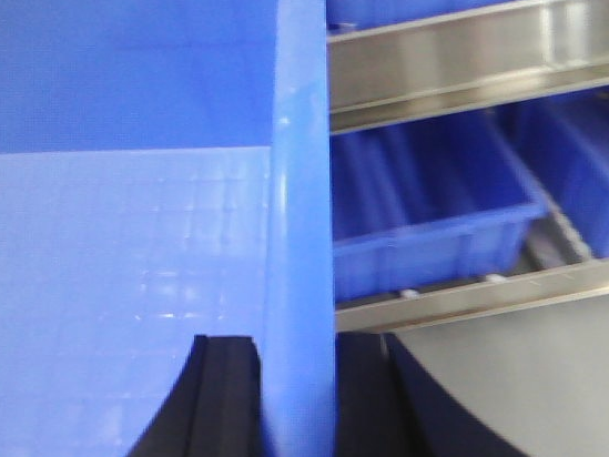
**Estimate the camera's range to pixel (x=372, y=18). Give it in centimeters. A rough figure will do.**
Close to 48 centimeters.

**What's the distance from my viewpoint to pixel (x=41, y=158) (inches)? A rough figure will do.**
14 inches, roughly.

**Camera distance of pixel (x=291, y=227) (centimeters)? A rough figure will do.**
About 11 centimeters.

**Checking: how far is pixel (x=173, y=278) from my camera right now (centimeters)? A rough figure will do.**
That's 30 centimeters.

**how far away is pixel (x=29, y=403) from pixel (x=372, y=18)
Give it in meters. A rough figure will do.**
approx 0.39 meters

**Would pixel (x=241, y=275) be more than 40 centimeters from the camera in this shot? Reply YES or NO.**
NO.

